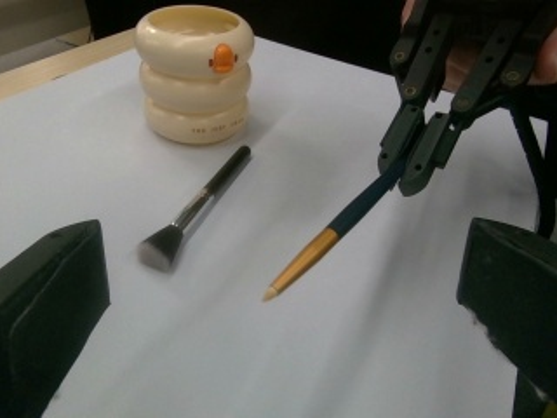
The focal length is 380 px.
From the camera, how far is the spot at (214,211)? Give it in m.
about 0.289 m
What's the camera's distance to the spot at (305,60)? Give it in m.
about 0.525 m
distance from camera to the spot at (115,60)? Give it in m.
about 0.464 m
Which is the more distant of the spot at (383,218) and the spot at (291,345)?
the spot at (383,218)
Looking at this photo, is the spot at (451,136) or the spot at (20,194) farther from where the picture was taken?
the spot at (20,194)
